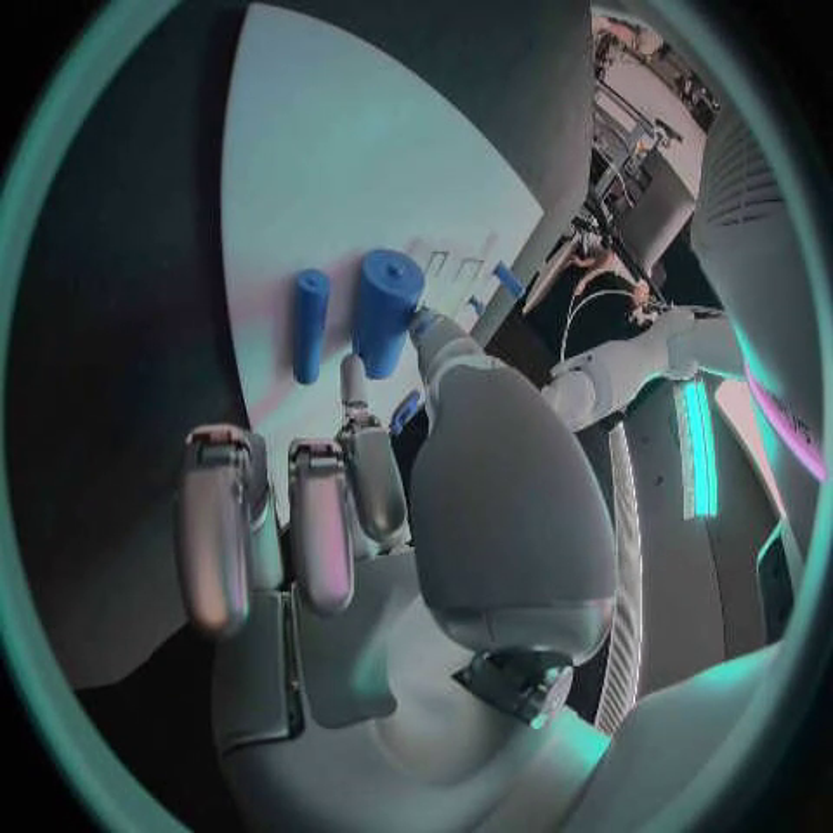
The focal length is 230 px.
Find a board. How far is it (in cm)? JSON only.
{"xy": [346, 158], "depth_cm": 6.5}
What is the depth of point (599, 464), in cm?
205.4
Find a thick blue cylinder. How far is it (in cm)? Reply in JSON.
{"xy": [386, 308], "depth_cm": 11.3}
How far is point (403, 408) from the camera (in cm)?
37.0
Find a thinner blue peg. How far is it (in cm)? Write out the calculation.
Position in the image: (309, 321)
Opposite edges: (304, 384), (312, 270)
Span in pixels = √((312 - 304)² + (384 - 270)²) = 114 px
True span ≈ 5.0 cm
Depth = focal length · true span / span in pixels = 230 · 5.0 / 114 = 10.1 cm
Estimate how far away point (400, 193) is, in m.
0.094
